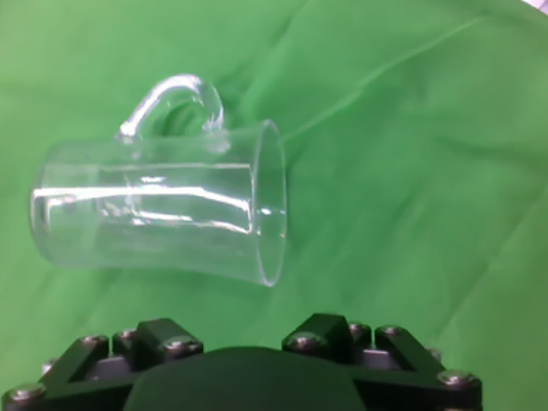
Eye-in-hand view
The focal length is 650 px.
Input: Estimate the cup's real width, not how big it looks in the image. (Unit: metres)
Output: 0.143
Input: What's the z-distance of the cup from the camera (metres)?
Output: 0.338
